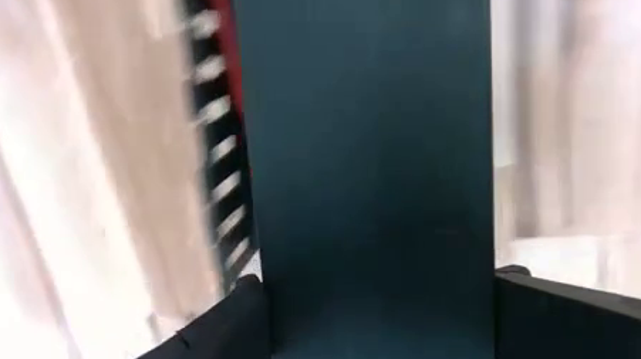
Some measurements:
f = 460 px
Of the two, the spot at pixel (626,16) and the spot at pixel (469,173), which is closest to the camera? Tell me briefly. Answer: the spot at pixel (469,173)
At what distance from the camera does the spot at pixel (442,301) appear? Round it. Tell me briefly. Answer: I'd estimate 0.09 meters.
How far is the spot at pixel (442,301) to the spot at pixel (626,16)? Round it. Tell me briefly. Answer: Just about 0.13 meters.
